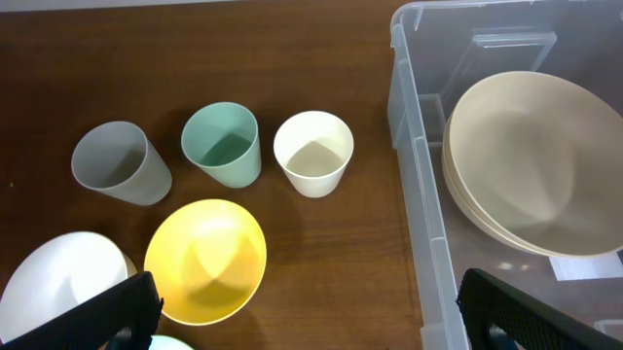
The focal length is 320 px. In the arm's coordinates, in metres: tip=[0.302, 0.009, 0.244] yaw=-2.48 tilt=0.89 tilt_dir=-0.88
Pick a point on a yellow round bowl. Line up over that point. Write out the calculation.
Yellow round bowl: pixel (206, 251)
Going straight down, the gripper lands at: (321, 311)
Error right in the image ~ -0.127 m
Error up in the image ~ 0.060 m
Image right, in the arm's axes = (cos(yaw), sin(yaw)) = (cos(-2.48), sin(-2.48)) = (-0.789, -0.614)
Image up, in the arm's axes = (-sin(yaw), cos(yaw)) = (0.614, -0.789)
Move = error right * image right + error up * image up = -0.127 * (-0.789, -0.614) + 0.060 * (0.614, -0.789) = (0.137, 0.031) m
Goal = tip + move = (0.302, 0.009) + (0.137, 0.031) = (0.439, 0.040) m
Distance to move = sqrt(0.137**2 + 0.031**2) = 0.140 m
Lined up before the move (within 0.02 m)? 0.140 >= 0.02, so no
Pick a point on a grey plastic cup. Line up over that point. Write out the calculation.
Grey plastic cup: pixel (120, 169)
Going straight down, the gripper lands at: (321, 311)
Error right in the image ~ -0.229 m
Error up in the image ~ 0.147 m
Image right, in the arm's axes = (cos(yaw), sin(yaw)) = (cos(-2.48), sin(-2.48)) = (-0.789, -0.614)
Image up, in the arm's axes = (-sin(yaw), cos(yaw)) = (0.614, -0.789)
Move = error right * image right + error up * image up = -0.229 * (-0.789, -0.614) + 0.147 * (0.614, -0.789) = (0.271, 0.025) m
Goal = tip + move = (0.302, 0.009) + (0.271, 0.025) = (0.573, 0.034) m
Distance to move = sqrt(0.271**2 + 0.025**2) = 0.272 m
Lined up before the move (within 0.02 m)? 0.272 >= 0.02, so no
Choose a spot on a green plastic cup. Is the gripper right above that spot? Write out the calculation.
Green plastic cup: pixel (219, 134)
Going straight down, the gripper lands at: (321, 311)
Error right in the image ~ -0.117 m
Error up in the image ~ 0.189 m
Image right, in the arm's axes = (cos(yaw), sin(yaw)) = (cos(-2.48), sin(-2.48)) = (-0.789, -0.614)
Image up, in the arm's axes = (-sin(yaw), cos(yaw)) = (0.614, -0.789)
Move = error right * image right + error up * image up = -0.117 * (-0.789, -0.614) + 0.189 * (0.614, -0.789) = (0.208, -0.077) m
Goal = tip + move = (0.302, 0.009) + (0.208, -0.077) = (0.510, -0.068) m
Distance to move = sqrt(0.208**2 + (-0.077)**2) = 0.222 m
Lined up (within 0.02 m)? 0.222 >= 0.02, so no
